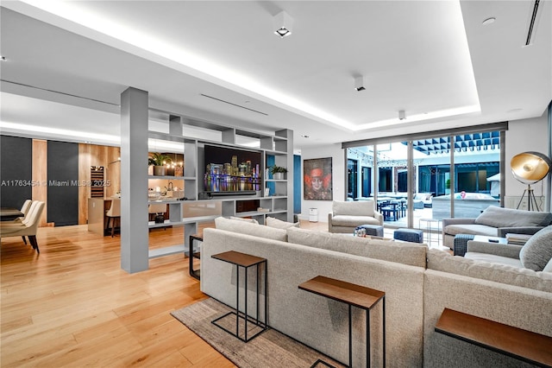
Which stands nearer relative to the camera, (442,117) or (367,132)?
(442,117)

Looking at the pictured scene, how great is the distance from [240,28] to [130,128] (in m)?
2.05

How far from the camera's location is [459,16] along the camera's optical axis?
2.43m

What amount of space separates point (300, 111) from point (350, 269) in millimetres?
3787

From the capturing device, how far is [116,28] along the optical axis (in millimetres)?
2615

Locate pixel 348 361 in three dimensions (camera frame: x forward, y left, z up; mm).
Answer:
(1757, -485, -1180)

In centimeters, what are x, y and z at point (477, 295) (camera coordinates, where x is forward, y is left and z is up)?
(135, -103, -57)

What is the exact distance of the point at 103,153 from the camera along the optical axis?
860 centimetres

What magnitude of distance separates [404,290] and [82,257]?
5.06m

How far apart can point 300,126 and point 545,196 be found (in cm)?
500

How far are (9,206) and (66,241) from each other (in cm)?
287

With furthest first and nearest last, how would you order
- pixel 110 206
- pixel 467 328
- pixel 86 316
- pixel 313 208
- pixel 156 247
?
pixel 313 208 > pixel 110 206 > pixel 156 247 > pixel 86 316 > pixel 467 328

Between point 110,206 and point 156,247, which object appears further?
point 110,206

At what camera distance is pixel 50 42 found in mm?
2506

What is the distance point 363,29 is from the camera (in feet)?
8.61

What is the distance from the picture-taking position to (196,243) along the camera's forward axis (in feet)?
15.2

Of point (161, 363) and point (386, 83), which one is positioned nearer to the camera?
point (161, 363)

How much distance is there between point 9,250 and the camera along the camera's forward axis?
5.03 metres

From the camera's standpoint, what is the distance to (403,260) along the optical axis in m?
1.68

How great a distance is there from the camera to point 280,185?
6469 mm

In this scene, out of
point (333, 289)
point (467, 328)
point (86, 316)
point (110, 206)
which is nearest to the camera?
point (467, 328)

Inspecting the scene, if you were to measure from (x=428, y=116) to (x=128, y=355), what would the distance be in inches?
254

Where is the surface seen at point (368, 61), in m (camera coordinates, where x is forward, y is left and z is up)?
(3.30, -1.16, 1.53)
